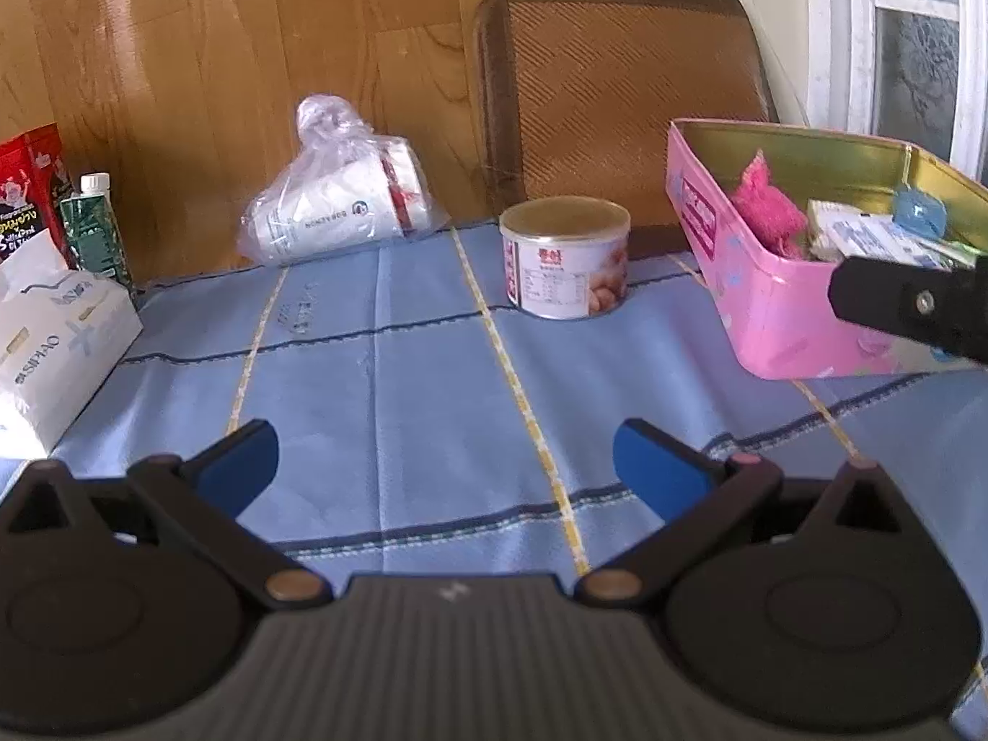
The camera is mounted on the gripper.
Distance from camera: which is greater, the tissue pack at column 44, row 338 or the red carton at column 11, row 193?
red carton
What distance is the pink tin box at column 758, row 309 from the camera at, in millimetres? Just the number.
244
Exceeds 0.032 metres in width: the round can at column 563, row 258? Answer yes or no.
Yes
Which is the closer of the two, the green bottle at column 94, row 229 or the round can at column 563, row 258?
round can
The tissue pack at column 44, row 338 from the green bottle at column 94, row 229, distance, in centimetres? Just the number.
15.1
